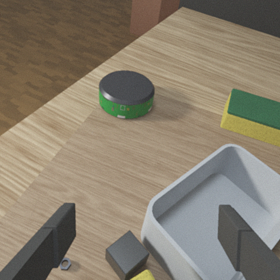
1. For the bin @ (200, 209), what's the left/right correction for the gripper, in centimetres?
right 6.0 centimetres
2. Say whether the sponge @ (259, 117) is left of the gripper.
nope
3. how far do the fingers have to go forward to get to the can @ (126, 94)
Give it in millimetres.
213 millimetres
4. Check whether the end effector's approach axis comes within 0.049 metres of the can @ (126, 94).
nope
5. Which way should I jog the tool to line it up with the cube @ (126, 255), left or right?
left
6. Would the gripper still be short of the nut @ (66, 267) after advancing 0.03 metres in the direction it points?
yep
